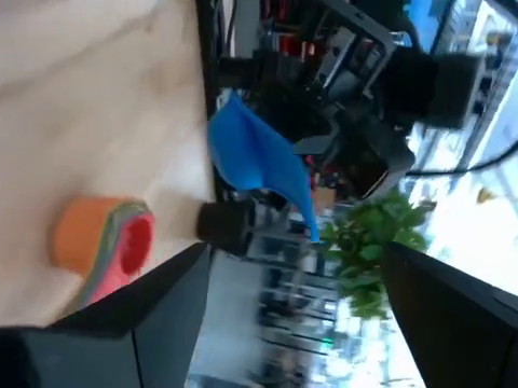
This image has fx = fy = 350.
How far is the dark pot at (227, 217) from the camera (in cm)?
64.9
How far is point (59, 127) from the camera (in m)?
0.298
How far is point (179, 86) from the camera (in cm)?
50.9
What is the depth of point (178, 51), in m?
0.489
